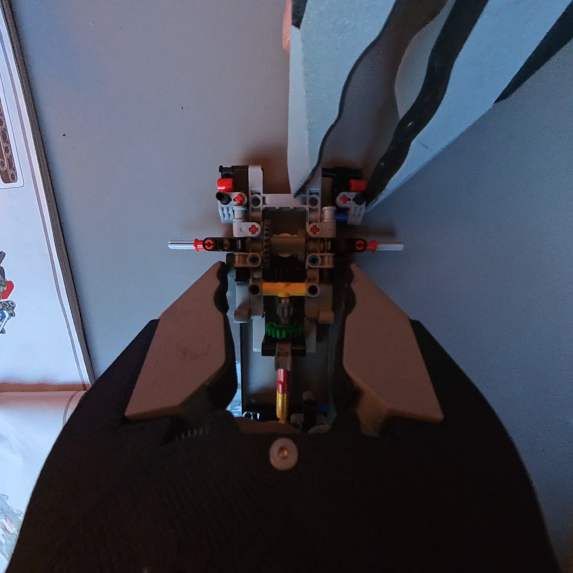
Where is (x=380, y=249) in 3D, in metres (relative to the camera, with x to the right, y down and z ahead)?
(0.054, -0.021, 0.138)

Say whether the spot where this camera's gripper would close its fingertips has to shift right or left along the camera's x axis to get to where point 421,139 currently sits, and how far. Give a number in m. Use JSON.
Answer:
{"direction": "right", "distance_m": 0.056}

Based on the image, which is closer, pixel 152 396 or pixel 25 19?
pixel 152 396

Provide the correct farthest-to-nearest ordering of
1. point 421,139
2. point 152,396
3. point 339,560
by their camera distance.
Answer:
point 421,139 > point 152,396 > point 339,560

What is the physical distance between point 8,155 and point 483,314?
31.7cm

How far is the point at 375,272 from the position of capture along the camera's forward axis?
15.2 cm

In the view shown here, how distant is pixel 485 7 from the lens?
0.070 metres

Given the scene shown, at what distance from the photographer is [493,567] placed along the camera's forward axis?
0.037 m

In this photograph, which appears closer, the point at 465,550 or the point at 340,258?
the point at 465,550

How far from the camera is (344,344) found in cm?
7.9

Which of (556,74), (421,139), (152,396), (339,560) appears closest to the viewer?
(339,560)

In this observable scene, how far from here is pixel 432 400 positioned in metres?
0.064

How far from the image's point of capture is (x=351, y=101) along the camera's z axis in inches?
5.47

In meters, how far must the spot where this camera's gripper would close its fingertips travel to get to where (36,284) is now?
0.171

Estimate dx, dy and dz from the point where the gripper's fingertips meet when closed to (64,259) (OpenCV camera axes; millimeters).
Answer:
(-151, -4, 11)

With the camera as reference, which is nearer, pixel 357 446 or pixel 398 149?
pixel 357 446

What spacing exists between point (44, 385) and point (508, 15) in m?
0.306

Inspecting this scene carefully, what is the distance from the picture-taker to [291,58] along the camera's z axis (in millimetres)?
81

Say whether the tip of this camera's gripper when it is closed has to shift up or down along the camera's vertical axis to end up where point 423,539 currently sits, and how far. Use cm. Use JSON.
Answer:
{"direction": "down", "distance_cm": 5.7}

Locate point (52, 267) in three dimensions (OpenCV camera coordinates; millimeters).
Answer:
(-157, -13, 161)

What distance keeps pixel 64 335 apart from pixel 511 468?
23.6cm

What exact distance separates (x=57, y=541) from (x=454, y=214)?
0.636 feet

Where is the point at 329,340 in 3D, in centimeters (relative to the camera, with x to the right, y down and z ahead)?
(2.9, 3.6, 15.9)

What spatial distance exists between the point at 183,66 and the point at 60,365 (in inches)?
8.48

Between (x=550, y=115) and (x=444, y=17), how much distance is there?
3.55 inches

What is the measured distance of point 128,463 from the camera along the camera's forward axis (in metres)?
0.052

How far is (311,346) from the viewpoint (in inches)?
5.65
